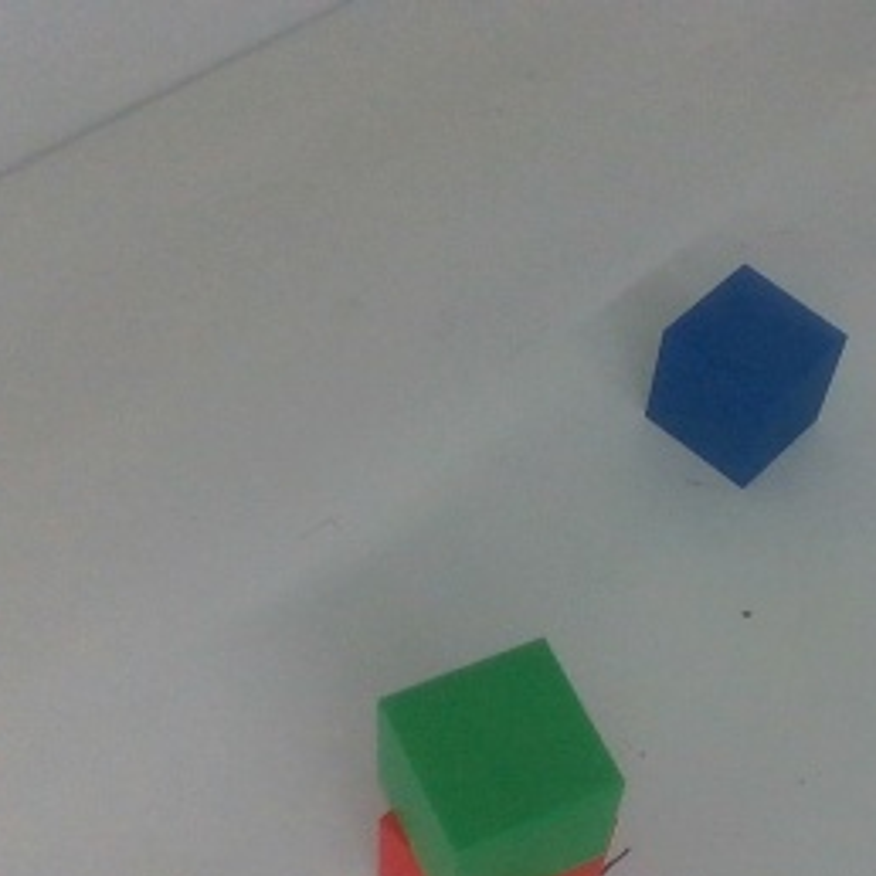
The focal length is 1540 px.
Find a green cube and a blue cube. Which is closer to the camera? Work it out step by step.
Green cube: at (504, 782), depth ≈ 40.8 cm
Blue cube: at (752, 344), depth ≈ 58.3 cm
Compare the depths: 40.8 < 58.3
Answer: green cube
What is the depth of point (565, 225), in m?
0.690
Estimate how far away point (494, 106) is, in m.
0.729
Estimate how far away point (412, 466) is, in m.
0.604
